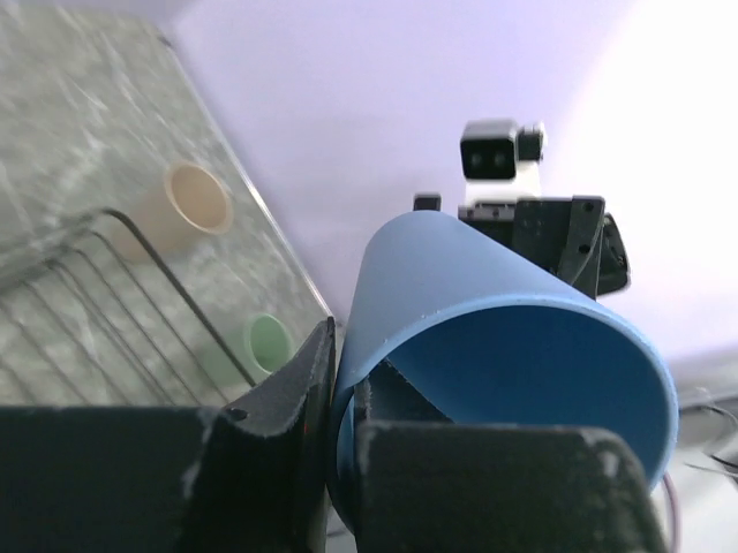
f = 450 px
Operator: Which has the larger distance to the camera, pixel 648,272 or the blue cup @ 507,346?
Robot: pixel 648,272
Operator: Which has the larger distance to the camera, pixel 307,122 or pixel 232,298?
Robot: pixel 307,122
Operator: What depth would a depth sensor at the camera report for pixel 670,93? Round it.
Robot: about 0.66 meters
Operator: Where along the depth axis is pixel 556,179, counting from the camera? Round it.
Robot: about 0.74 meters
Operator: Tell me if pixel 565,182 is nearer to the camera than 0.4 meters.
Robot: no
